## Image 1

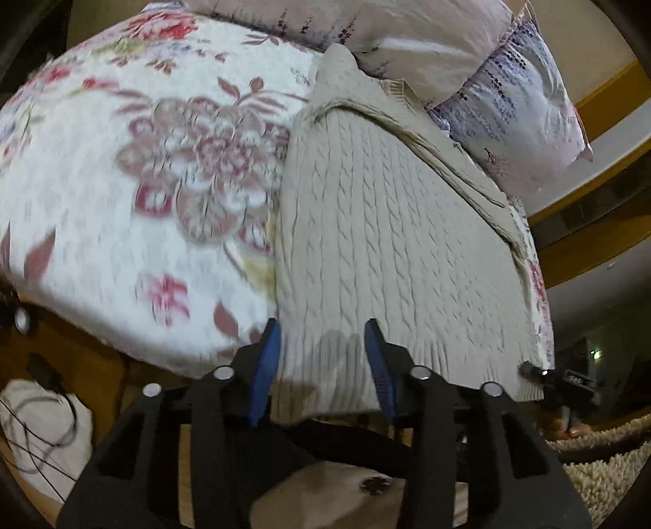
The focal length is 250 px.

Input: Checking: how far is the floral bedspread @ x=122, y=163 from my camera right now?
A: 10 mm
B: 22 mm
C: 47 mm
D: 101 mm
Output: D: 101 mm
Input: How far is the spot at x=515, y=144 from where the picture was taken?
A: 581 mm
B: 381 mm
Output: B: 381 mm
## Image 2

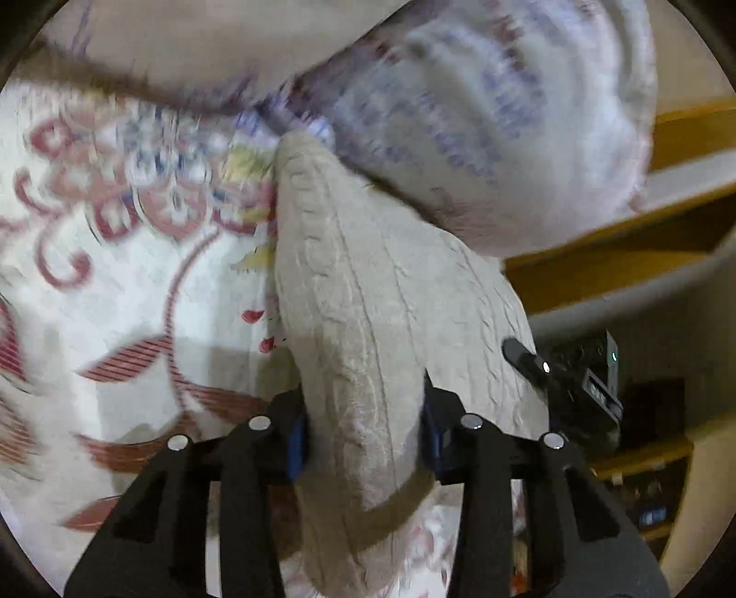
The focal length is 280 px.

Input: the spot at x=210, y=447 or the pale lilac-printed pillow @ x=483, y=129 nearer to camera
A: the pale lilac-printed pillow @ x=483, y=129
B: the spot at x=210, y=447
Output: B: the spot at x=210, y=447
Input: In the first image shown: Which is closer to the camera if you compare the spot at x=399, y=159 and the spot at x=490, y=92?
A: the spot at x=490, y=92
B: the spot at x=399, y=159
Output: B: the spot at x=399, y=159
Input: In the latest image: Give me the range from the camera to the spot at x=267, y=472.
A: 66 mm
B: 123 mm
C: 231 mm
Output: A: 66 mm
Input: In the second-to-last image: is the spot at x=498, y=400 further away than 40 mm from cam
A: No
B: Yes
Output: B: Yes
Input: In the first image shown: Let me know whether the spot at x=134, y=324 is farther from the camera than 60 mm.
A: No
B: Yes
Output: B: Yes
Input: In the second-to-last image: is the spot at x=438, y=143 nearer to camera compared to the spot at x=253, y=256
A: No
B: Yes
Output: A: No
